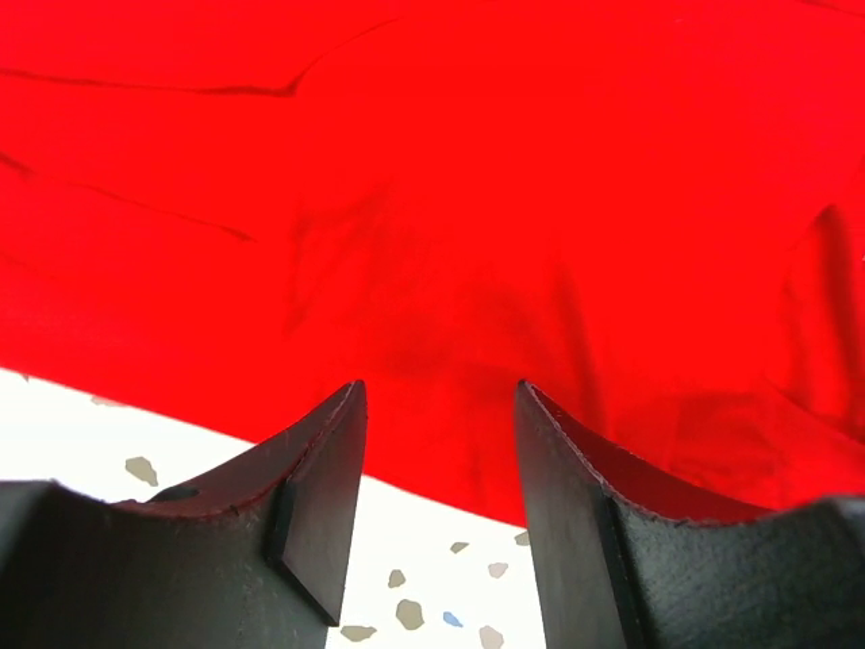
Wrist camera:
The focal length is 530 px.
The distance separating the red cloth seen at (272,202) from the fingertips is 11.3 cm.
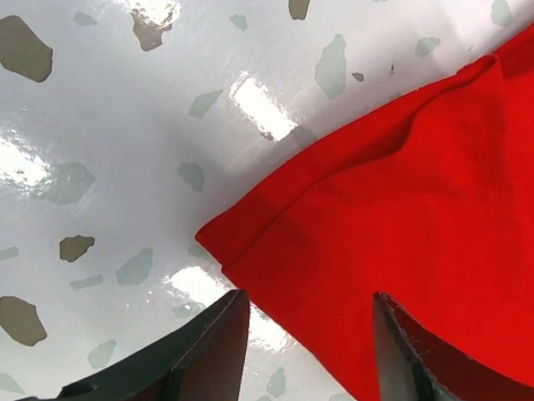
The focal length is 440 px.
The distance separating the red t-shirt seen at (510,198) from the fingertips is 12.0 cm.
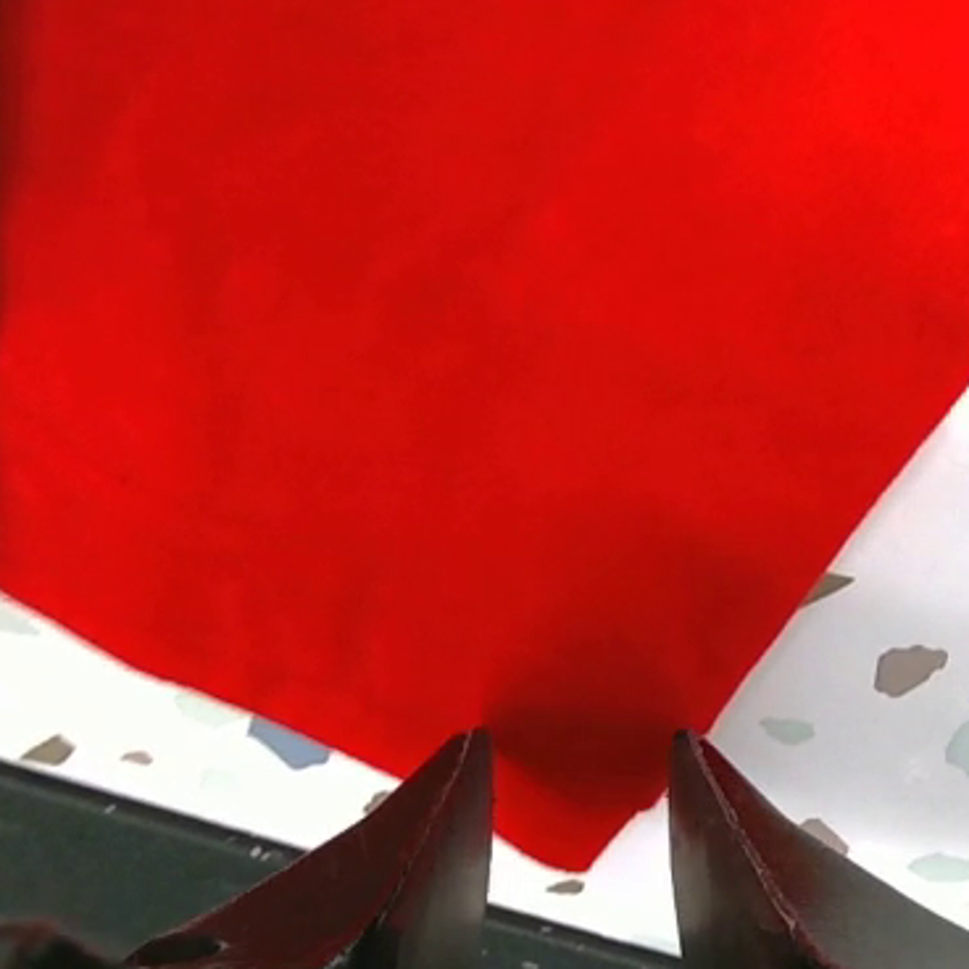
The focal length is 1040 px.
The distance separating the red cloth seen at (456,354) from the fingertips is 5.8 cm.
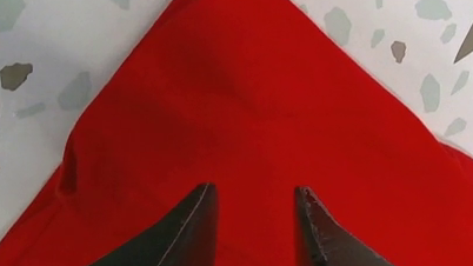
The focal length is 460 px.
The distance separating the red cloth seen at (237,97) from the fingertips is 6.0 cm.
